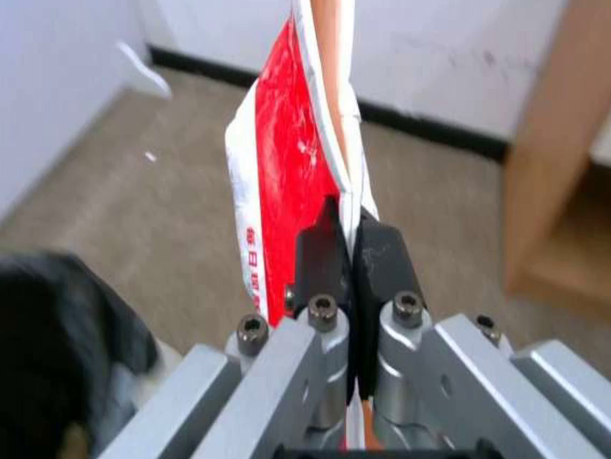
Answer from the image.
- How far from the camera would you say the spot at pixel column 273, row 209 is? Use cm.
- 15.1 centimetres
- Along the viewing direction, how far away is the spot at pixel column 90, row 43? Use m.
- 0.929 metres
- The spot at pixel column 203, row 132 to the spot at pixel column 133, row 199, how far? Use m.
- 0.233 metres
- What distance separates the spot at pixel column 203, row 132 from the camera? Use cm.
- 97.4 centimetres
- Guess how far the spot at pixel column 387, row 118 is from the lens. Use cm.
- 94.3 centimetres
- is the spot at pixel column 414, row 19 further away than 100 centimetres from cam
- no
